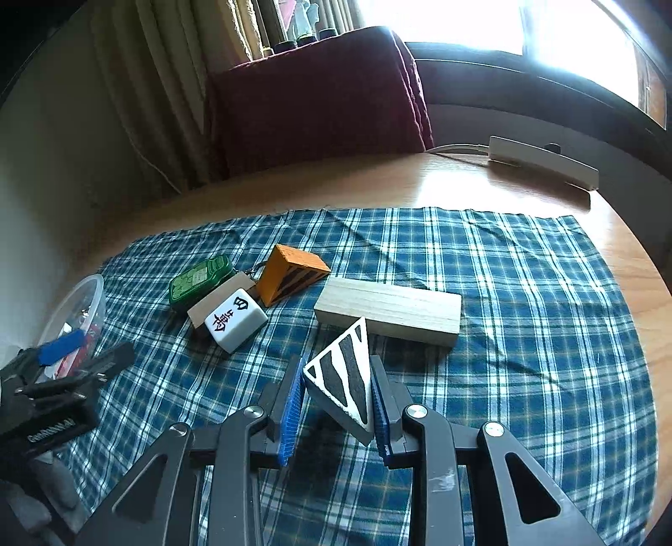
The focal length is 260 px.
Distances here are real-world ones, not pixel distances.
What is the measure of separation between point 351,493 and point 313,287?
144mm

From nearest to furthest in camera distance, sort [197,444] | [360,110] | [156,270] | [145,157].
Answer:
[197,444] < [156,270] < [360,110] < [145,157]

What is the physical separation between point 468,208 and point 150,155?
83.8cm

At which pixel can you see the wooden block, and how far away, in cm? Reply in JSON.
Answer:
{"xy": [388, 311], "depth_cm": 15.1}

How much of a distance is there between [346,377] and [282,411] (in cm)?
3.3

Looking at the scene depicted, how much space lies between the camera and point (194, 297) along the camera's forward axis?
196 millimetres

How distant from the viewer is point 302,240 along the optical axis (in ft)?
0.794

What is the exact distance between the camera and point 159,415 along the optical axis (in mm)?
142

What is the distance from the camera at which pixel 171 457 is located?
0.165ft

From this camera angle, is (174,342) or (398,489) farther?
(174,342)

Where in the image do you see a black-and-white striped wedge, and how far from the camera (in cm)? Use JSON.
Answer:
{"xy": [346, 378], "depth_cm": 10.1}

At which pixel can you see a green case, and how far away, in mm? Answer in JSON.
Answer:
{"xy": [200, 279], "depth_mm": 200}

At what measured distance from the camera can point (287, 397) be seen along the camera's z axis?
3.36 inches

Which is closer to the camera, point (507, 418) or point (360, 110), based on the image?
point (507, 418)

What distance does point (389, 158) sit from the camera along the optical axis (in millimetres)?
356

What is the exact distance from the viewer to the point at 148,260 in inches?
11.77

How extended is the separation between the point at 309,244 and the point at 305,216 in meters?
0.051

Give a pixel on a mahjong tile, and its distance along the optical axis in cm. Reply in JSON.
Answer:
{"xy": [235, 324], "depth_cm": 16.3}

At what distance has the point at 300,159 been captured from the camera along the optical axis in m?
0.436

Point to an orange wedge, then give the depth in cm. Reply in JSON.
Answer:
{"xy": [292, 275], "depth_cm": 18.9}

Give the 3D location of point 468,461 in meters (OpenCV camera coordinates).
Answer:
(0.042, 0.053, 0.061)

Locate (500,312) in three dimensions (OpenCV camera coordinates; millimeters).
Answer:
(109, 13, 148)
